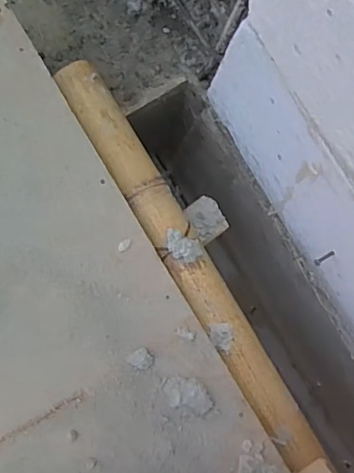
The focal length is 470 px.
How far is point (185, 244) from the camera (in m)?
0.572
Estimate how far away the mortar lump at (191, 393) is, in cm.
54.0
